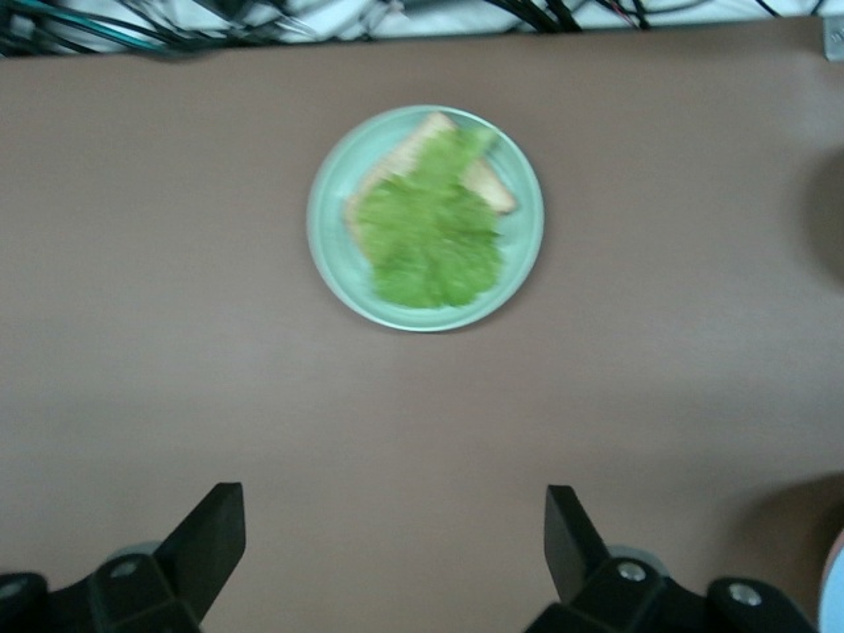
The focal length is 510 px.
Estimate how far the light blue plate at (344, 269) sits to the left or right of the gripper tips. left 0.062 m
I'd like to know the vertical offset, gripper frame, from my fingers' line to the light blue plate at (344, 269). up 0.083 m
How far ahead, along the approach direction, is the light blue plate at (344, 269) from the gripper fingers? 0.296 m
